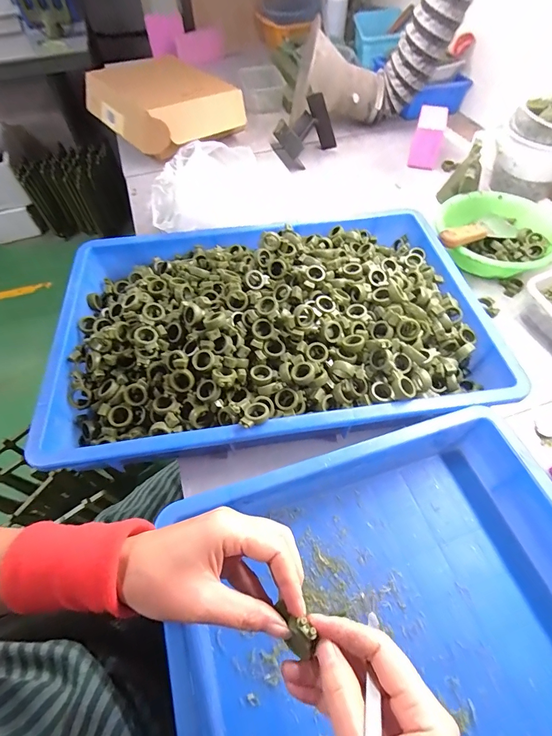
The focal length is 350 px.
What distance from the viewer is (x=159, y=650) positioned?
397 mm

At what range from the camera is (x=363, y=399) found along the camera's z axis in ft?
1.363

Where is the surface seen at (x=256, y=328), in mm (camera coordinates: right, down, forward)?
(-24, -49, 437)

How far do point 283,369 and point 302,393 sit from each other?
36 mm

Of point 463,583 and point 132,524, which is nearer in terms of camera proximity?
point 132,524

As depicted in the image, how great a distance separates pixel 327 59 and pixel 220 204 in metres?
0.448

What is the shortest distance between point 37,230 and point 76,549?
2.427 metres

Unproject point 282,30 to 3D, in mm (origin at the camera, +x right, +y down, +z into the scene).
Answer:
(20, -1051, 1097)

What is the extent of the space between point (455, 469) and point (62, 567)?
0.410 m

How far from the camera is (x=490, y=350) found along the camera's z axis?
17.75 inches

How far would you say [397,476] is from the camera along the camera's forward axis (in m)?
0.419

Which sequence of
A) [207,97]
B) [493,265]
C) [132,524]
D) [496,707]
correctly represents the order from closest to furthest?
[132,524], [496,707], [493,265], [207,97]

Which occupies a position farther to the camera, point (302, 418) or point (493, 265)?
point (493, 265)

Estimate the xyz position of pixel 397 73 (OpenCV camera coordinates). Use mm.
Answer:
(277, -669, 802)

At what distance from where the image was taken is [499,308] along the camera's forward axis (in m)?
0.570

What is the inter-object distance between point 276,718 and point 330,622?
0.157m

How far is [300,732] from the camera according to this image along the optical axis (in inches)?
11.75

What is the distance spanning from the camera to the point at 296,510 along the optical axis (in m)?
0.398

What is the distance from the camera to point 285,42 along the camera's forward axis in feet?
3.531

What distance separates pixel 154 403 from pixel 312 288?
253mm

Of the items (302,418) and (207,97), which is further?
(207,97)

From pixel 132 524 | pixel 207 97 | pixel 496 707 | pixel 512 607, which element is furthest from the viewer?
pixel 207 97

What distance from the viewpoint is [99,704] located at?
28.2cm
